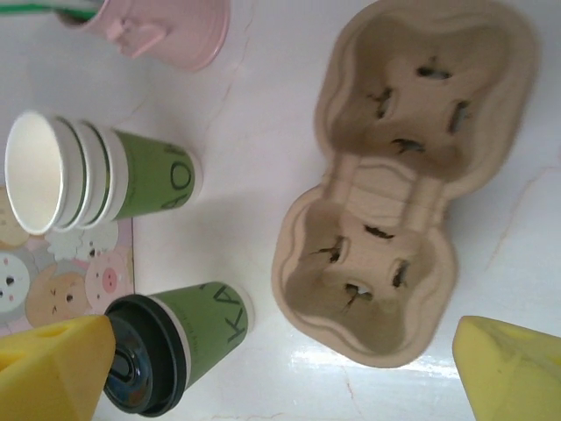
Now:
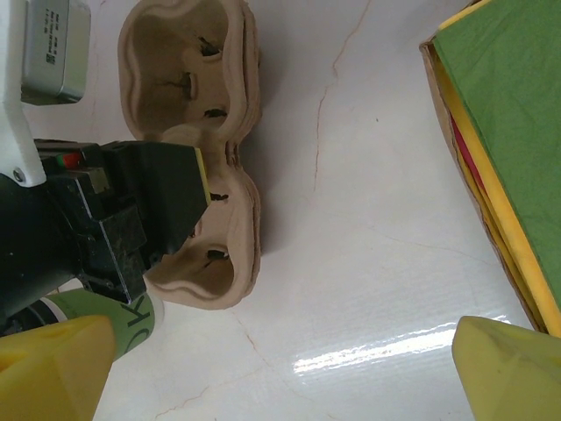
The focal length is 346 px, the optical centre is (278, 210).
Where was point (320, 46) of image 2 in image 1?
[553, 120]
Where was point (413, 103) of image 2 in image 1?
out of view
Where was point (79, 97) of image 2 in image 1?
moved
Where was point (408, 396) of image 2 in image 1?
out of view
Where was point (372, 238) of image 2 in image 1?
hidden
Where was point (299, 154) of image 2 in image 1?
[479, 228]
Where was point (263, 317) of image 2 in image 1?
[373, 372]
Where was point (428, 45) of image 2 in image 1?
out of view
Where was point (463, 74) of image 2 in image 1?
out of view
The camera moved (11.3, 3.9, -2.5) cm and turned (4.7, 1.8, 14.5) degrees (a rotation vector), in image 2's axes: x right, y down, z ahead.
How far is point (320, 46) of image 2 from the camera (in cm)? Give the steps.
Same point in image 1: (553, 120)
Lens distortion: small
With the camera's turn undone = (553, 120) rotated by (-4.7, -1.8, -14.5) degrees = (503, 90)
Shift in x = 503 - 320 = 183 px
Pixels from centre = 503 - 278 = 225 px
Depth = (focal length * move right - pixels from centre * move ahead) / shift = (346 * 11.3 - 225 * (-2.5)) / 183 = (3909.8 - (-562.5)) / 183 = 4472.3 / 183 = 24.4 cm
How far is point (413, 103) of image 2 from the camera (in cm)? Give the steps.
Same point in image 1: out of view, so can't triangulate
Depth by eye ≈ 21.7 cm
